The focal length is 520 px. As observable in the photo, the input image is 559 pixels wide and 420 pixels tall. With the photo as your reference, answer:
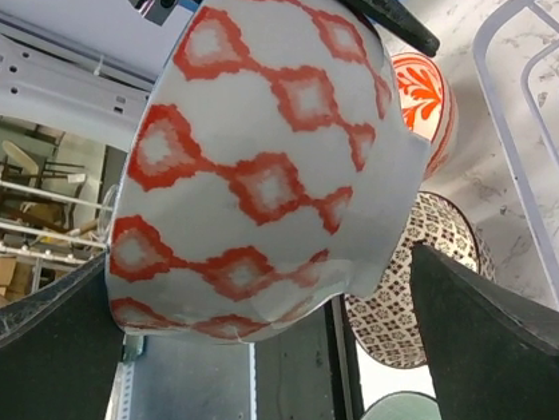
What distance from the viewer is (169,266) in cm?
11.0

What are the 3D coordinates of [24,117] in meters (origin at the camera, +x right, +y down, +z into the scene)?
(-0.220, -0.080, 0.445)

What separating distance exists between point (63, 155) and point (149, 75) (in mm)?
4114

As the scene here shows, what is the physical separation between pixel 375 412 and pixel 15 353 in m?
0.30

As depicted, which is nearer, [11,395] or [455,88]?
[11,395]

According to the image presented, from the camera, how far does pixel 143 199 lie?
0.10 m

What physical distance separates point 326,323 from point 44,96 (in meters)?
0.32

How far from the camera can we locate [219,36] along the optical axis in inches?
4.12

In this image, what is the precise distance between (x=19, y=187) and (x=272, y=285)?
14.609 feet

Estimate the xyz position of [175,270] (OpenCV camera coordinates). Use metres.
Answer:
(-0.022, 0.013, 0.110)

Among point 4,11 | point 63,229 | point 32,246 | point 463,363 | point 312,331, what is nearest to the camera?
point 463,363

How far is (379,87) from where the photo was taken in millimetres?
122

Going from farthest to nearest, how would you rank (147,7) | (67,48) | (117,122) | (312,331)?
1. (67,48)
2. (312,331)
3. (117,122)
4. (147,7)

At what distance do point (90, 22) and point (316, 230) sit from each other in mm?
780

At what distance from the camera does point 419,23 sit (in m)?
0.13

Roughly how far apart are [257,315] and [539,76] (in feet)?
1.09

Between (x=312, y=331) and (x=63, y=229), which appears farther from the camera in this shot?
(x=63, y=229)

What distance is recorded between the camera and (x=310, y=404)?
0.48 meters

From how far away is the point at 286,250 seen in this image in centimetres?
11.3

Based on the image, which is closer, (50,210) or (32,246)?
(32,246)

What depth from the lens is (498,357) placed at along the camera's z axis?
0.09 metres

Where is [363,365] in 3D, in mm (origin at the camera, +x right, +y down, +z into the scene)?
(70, 130, 444)

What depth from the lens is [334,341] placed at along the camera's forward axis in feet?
1.58
